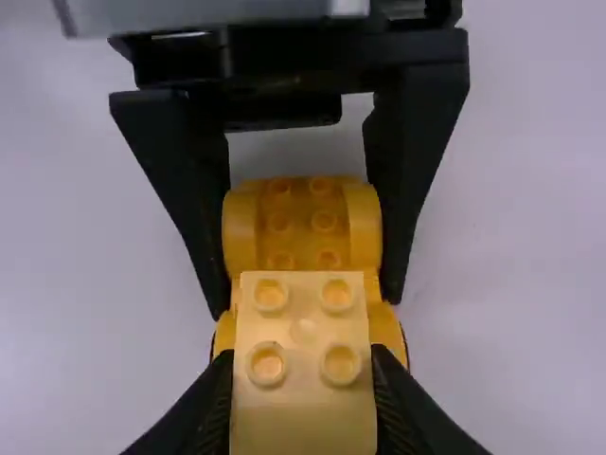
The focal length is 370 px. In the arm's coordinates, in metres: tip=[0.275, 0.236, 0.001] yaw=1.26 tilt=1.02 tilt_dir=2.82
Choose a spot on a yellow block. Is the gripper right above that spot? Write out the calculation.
Yellow block: pixel (304, 397)
Spot straight below the gripper: (306, 368)
Gap right in the picture ≈ 0.000 m
Gap up in the picture ≈ -0.009 m
Picture right, in the arm's axes = (cos(yaw), sin(yaw)) = (cos(1.26), sin(1.26)) = (0.306, 0.952)
Picture up, in the arm's axes = (-sin(yaw), cos(yaw)) = (-0.952, 0.306)
Move = gap right × picture right + gap up × picture up = 0.000 × (0.306, 0.952) + (-0.009) × (-0.952, 0.306) = (0.009, -0.003) m
Goal = tip + move = (0.275, 0.236) + (0.009, -0.003) = (0.284, 0.233) m
Length of the move = √(0.009² + (-0.003)²) = 0.009 m
Lined up (within 0.02 m)? 0.009 < 0.02, so yes
